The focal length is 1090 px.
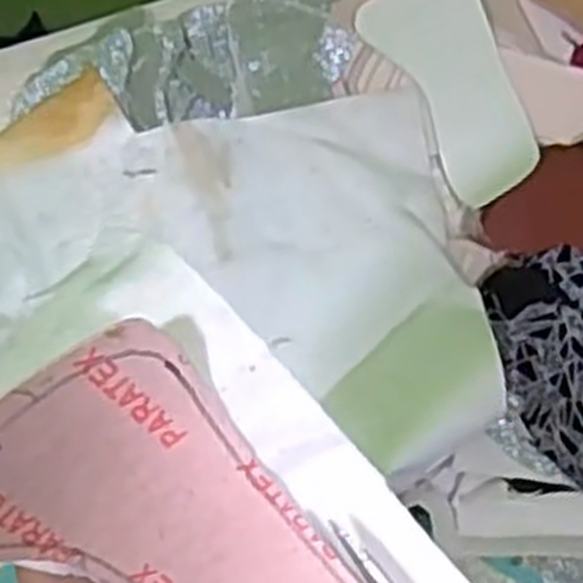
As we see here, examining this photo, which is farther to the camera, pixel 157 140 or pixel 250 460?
pixel 157 140

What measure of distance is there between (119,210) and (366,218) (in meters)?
0.15

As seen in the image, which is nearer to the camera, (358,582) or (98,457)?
(98,457)

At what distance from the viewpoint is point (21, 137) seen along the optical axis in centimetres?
70.7

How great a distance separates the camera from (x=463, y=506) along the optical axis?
637 millimetres

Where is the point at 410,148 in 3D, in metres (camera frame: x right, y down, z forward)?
(0.075, -0.089, 0.717)

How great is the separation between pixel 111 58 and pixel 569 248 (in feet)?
1.01

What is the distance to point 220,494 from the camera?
0.881ft

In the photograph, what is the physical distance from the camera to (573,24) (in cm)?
75.9

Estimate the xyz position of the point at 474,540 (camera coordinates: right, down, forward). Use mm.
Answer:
(106, 145, 625)

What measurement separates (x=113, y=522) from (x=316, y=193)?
460 mm

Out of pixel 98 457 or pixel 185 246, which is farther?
pixel 185 246

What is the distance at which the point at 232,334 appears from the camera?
26.6cm

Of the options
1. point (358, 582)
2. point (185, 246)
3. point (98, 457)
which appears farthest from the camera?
point (185, 246)

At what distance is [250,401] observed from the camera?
269 mm

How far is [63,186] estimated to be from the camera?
2.255ft

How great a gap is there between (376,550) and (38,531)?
0.290 ft

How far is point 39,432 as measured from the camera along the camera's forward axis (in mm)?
236

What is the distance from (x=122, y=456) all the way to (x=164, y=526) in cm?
2.4

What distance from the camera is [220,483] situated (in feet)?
0.88

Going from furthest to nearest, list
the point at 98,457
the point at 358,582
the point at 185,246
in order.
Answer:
the point at 185,246 → the point at 358,582 → the point at 98,457

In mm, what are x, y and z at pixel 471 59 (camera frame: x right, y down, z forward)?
(112, -143, 712)

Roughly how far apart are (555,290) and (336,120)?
6.89 inches
